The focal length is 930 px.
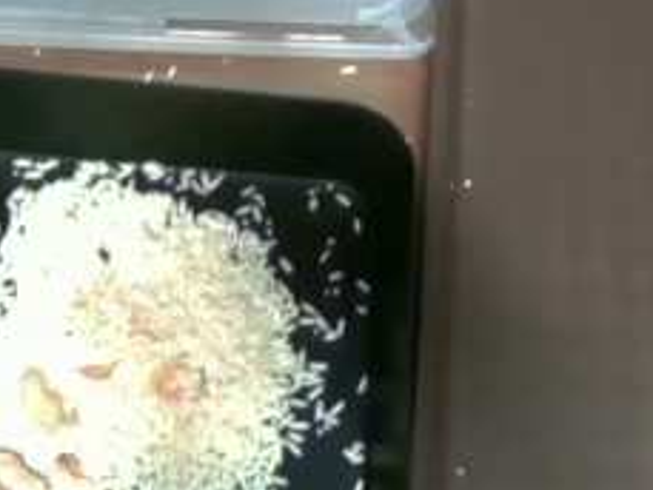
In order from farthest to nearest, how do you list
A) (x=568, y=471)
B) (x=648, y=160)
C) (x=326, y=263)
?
(x=648, y=160), (x=326, y=263), (x=568, y=471)

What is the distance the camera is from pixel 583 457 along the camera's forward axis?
1.032ft

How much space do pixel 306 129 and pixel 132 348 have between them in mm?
95

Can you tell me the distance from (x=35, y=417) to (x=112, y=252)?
0.06 meters

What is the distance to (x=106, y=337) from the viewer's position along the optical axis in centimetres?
31.6

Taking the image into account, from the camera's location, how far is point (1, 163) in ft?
1.13

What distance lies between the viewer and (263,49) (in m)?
0.37

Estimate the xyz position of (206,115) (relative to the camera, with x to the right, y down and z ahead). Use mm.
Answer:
(-40, -45, 331)

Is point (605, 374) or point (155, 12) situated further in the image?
point (155, 12)

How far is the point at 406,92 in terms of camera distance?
0.37m

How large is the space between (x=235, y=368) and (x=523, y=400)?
0.10 meters

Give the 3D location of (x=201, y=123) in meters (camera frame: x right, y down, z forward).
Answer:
(-0.042, -0.043, 0.334)

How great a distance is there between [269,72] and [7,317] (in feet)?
0.44

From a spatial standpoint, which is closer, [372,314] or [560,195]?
[372,314]

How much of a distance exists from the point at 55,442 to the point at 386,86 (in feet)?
0.59

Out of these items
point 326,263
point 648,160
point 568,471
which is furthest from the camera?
point 648,160

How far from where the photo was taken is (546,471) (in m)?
0.31

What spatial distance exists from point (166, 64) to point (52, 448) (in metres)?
0.15

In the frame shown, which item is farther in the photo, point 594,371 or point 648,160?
point 648,160

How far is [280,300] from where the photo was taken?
330 mm

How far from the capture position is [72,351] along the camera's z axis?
31.5 centimetres

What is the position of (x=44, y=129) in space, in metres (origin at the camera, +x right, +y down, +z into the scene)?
(-0.097, -0.040, 0.339)

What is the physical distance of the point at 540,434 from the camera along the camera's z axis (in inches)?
12.47
